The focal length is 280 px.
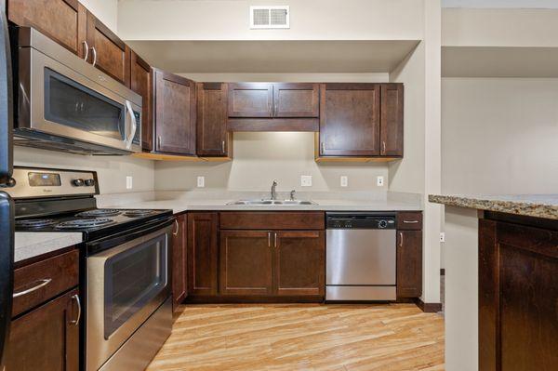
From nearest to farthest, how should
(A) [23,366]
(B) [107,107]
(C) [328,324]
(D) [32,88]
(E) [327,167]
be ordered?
1. (A) [23,366]
2. (D) [32,88]
3. (B) [107,107]
4. (C) [328,324]
5. (E) [327,167]

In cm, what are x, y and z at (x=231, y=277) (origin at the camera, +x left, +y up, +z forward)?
(42, -82, 248)

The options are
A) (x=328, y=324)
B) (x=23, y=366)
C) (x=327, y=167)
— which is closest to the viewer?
(x=23, y=366)

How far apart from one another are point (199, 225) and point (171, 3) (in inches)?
77.9

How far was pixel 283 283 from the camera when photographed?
8.12ft

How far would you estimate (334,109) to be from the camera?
110 inches

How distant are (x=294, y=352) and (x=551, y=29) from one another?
11.9 feet

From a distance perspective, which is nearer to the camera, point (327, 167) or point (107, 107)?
point (107, 107)

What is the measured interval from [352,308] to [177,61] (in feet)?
9.58

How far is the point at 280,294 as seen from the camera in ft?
8.12

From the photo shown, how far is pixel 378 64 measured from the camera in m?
2.92

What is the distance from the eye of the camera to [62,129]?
132cm

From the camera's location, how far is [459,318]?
44.7 inches

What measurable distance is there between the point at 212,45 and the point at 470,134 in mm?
3062

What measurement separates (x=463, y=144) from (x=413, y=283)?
1.89 meters

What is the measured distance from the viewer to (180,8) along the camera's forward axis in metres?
2.46

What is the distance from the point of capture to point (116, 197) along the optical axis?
240cm

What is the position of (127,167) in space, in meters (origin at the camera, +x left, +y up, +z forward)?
(1.41, 0.17, 2.61)

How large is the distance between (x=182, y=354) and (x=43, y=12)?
204 centimetres

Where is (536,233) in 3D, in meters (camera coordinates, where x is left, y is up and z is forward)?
(-0.73, -0.14, 0.79)

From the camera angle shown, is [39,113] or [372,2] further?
[372,2]

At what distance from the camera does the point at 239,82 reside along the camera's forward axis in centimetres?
293

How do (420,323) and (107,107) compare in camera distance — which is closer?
(107,107)
